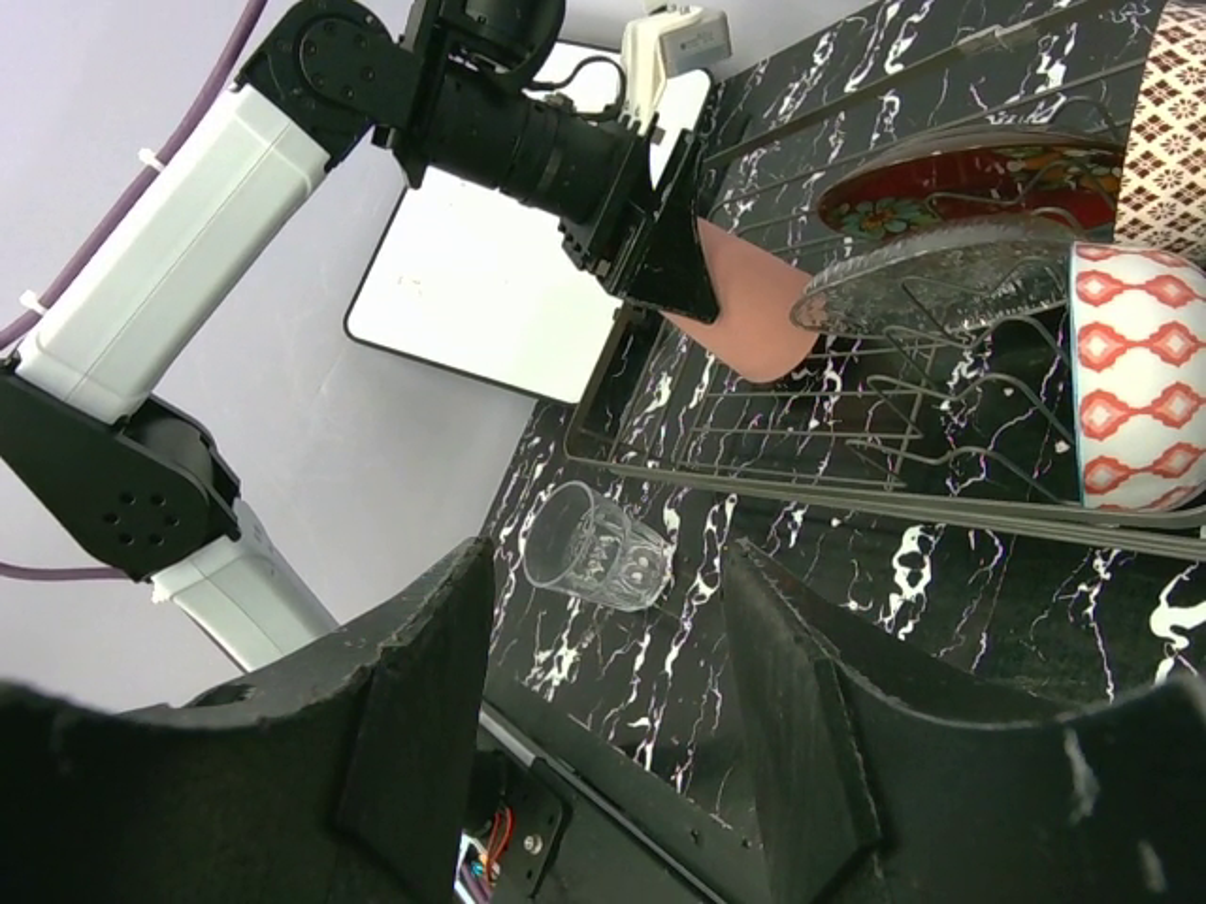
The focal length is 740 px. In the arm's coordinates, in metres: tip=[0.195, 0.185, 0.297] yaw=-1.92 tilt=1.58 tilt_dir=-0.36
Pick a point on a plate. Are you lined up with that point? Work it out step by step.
Plate: pixel (952, 277)
Spot straight below the gripper: (1148, 815)
Error right in the image ≈ 0.047 m, ignoring height (the point only appears left of the landing spot because of the viewpoint)
Error up in the image ≈ 0.210 m
Image right, in the arm's axes = (cos(yaw), sin(yaw)) = (cos(-1.92), sin(-1.92)) = (-0.342, -0.940)
Image up, in the arm's axes = (-sin(yaw), cos(yaw)) = (0.940, -0.342)
Move = error right * image right + error up * image up = 0.047 * (-0.342, -0.940) + 0.210 * (0.940, -0.342) = (0.181, -0.116) m
Goal = tip + move = (0.195, 0.185) + (0.181, -0.116) = (0.376, 0.069) m
Distance to move = sqrt(0.181^2 + (-0.116)^2) = 0.215 m
Lined up (within 0.02 m)? 0.215 >= 0.02, so no
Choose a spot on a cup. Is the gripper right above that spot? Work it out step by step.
Cup: pixel (588, 550)
Spot straight below the gripper: (1148, 815)
Error right in the image ≈ -0.260 m
Error up in the image ≈ 0.227 m
Image right, in the arm's axes = (cos(yaw), sin(yaw)) = (cos(-1.92), sin(-1.92)) = (-0.342, -0.940)
Image up, in the arm's axes = (-sin(yaw), cos(yaw)) = (0.940, -0.342)
Move = error right * image right + error up * image up = -0.260 * (-0.342, -0.940) + 0.227 * (0.940, -0.342) = (0.302, 0.167) m
Goal = tip + move = (0.195, 0.185) + (0.302, 0.167) = (0.497, 0.352) m
Distance to move = sqrt(0.302^2 + 0.167^2) = 0.345 m
Lined up (within 0.02 m)? 0.345 >= 0.02, so no
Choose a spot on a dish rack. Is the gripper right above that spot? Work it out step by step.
Dish rack: pixel (935, 424)
Spot straight below the gripper: (1148, 815)
Error right in the image ≈ -0.018 m
Error up in the image ≈ 0.223 m
Image right, in the arm's axes = (cos(yaw), sin(yaw)) = (cos(-1.92), sin(-1.92)) = (-0.342, -0.940)
Image up, in the arm's axes = (-sin(yaw), cos(yaw)) = (0.940, -0.342)
Move = error right * image right + error up * image up = -0.018 * (-0.342, -0.940) + 0.223 * (0.940, -0.342) = (0.216, -0.059) m
Goal = tip + move = (0.195, 0.185) + (0.216, -0.059) = (0.411, 0.126) m
Distance to move = sqrt(0.216^2 + (-0.059)^2) = 0.224 m
Lined up (within 0.02 m)? 0.224 >= 0.02, so no
